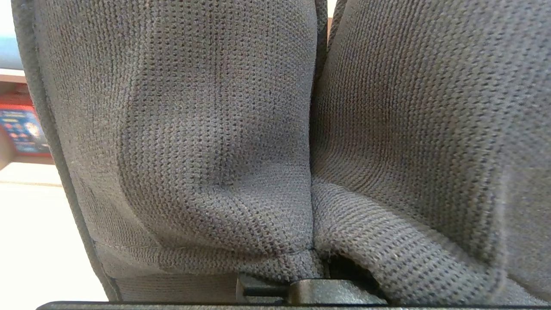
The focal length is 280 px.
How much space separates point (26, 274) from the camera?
69.5 centimetres

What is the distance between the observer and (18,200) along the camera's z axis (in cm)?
85.1

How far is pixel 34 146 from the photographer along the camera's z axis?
880 millimetres

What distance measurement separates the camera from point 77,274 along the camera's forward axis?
704mm

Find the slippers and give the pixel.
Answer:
(223,137)

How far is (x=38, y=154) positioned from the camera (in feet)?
2.927

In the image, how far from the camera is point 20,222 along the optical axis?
0.797 meters
